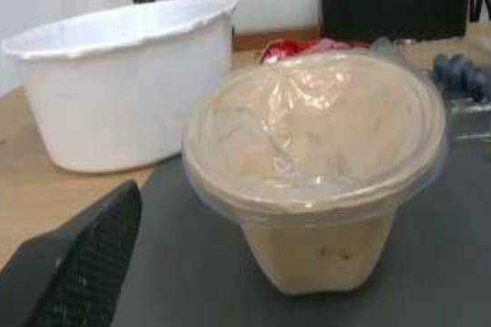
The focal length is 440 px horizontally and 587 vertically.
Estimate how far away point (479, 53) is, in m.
0.527
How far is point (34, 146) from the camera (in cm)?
47.0
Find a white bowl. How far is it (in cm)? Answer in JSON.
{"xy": [113, 79], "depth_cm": 35.1}
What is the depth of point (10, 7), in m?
0.816
